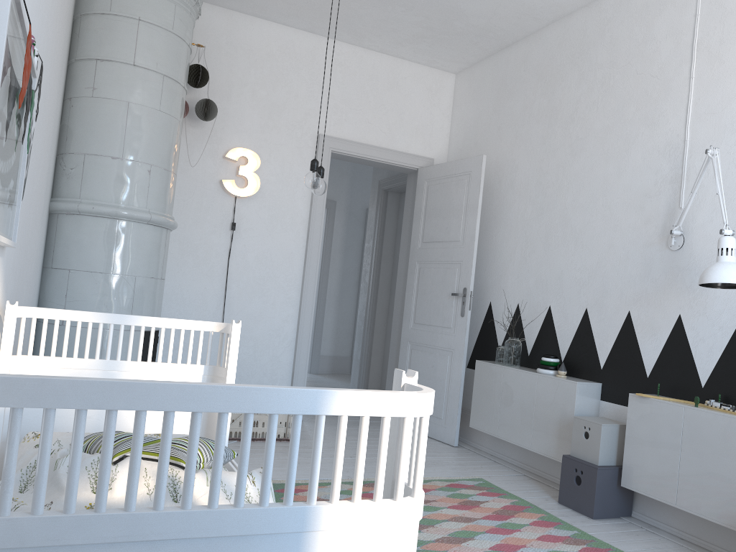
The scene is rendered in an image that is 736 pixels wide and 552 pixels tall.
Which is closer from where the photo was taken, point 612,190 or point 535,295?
point 612,190

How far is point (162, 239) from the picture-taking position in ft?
12.8

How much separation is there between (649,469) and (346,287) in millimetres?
5539

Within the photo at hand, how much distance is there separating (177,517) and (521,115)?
4207 millimetres

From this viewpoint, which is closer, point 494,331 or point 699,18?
point 699,18

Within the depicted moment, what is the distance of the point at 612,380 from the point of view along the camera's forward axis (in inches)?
136

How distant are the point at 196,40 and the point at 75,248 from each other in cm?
180

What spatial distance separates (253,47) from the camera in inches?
183

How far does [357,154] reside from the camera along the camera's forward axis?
16.3ft

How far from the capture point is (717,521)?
2.65 metres

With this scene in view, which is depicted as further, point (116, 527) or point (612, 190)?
point (612, 190)

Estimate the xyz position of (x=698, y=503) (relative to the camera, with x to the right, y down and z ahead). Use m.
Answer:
(1.42, 0.95, 2.73)

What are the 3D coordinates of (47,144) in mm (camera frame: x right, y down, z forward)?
(-1469, -624, 2918)

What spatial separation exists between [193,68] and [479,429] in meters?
3.04

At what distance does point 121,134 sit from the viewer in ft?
12.0

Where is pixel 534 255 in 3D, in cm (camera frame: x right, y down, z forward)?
(109, -17, 417)

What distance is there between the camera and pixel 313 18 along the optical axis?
458 centimetres

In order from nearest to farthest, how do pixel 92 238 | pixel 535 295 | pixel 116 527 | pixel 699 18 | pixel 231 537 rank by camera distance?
pixel 116 527 → pixel 231 537 → pixel 699 18 → pixel 92 238 → pixel 535 295

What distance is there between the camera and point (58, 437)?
66.0 inches

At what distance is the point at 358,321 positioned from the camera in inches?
261

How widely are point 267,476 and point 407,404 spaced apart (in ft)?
0.67

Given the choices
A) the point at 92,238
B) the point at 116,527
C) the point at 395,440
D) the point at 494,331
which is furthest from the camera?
the point at 494,331

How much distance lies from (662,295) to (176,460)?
2637 mm
